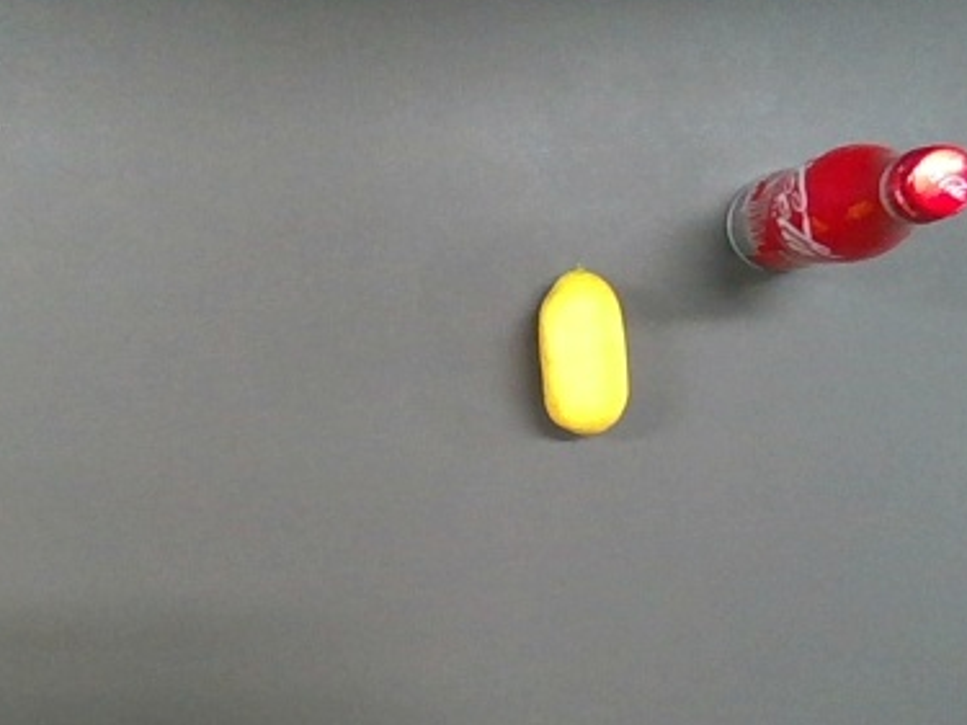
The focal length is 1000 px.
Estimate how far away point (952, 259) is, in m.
0.54
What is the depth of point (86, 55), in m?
0.55
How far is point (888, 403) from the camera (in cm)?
54.6
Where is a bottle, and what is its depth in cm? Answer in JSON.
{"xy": [844, 207], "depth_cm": 42.3}
